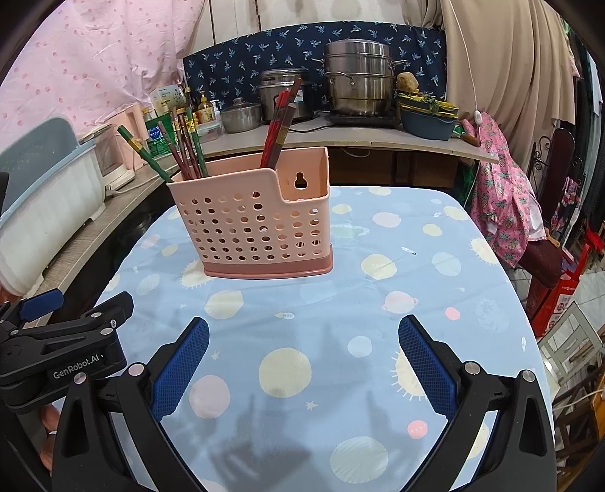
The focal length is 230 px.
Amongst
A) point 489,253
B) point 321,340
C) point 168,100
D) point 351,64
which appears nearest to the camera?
point 321,340

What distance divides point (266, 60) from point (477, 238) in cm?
123.9

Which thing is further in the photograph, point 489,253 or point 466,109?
point 466,109

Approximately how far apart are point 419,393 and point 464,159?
35.63 inches

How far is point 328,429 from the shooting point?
161 millimetres

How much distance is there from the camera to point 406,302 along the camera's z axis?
25.1cm

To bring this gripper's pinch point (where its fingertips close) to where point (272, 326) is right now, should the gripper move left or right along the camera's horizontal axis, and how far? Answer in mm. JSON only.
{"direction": "left", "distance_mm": 35}

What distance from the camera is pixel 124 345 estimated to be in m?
0.231

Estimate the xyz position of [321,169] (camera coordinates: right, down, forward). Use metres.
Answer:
(0.020, -0.101, 0.266)

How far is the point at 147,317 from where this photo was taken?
10.46 inches

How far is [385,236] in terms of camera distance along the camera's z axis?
0.342 meters

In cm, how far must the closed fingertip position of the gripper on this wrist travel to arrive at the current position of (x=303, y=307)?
13.6

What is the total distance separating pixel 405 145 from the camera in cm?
63.0

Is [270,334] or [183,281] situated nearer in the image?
[270,334]

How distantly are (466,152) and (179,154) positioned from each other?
2.715ft

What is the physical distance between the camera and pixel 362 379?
194mm

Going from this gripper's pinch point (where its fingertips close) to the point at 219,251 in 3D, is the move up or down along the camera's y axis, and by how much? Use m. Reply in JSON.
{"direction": "up", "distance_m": 0.041}

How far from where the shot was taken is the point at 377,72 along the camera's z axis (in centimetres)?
64.3

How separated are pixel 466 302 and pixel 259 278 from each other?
0.882 ft

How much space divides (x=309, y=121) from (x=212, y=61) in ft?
2.374

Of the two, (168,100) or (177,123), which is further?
(168,100)

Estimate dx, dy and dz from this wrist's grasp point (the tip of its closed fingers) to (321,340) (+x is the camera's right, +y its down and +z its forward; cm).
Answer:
(1.7, 5.2, 10.2)

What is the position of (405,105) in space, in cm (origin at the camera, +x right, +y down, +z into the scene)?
(36.4, -53.3, 65.6)

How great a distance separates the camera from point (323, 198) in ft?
0.773

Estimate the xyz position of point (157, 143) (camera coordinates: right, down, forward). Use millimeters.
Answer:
(-564, -427, 702)

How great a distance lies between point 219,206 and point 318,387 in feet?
0.690

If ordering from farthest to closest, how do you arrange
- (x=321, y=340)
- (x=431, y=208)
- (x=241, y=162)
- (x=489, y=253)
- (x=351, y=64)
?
(x=351, y=64)
(x=431, y=208)
(x=489, y=253)
(x=241, y=162)
(x=321, y=340)
